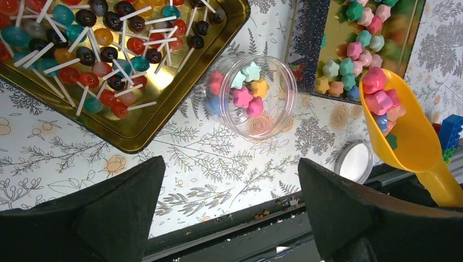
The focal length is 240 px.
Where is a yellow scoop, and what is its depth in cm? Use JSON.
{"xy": [415, 158], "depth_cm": 24.1}
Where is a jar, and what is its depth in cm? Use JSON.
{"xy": [257, 127], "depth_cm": 30.5}
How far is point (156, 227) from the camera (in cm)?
27.7
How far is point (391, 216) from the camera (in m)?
0.062
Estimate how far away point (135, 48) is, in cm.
21.0
